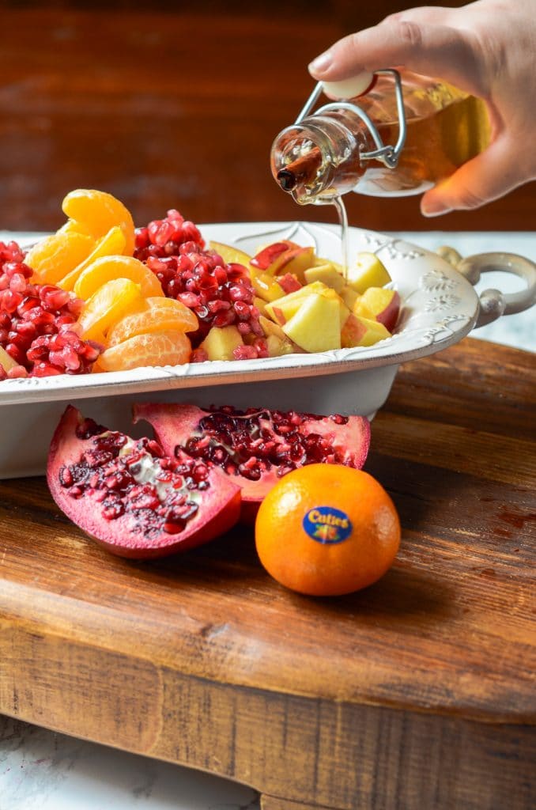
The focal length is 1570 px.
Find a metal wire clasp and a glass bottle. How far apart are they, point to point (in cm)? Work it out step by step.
Metal wire clasp: pixel (380, 148), depth ~ 74.6 cm
Glass bottle: pixel (380, 140), depth ~ 75.0 cm
Offset across the image ~ 0.5 cm
Depth offset = 75.0 - 74.6 = 0.4 cm
Straight-line distance = sqrt(offset across the image**2 + depth offset**2) = sqrt(0.5**2 + 0.4**2) = 0.6 cm
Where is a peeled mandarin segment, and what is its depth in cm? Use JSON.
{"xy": [147, 351], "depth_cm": 67.1}
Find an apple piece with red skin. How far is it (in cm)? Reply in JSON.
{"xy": [284, 259], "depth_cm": 78.0}
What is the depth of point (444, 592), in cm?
61.2
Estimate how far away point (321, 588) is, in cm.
59.5
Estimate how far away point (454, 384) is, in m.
0.813
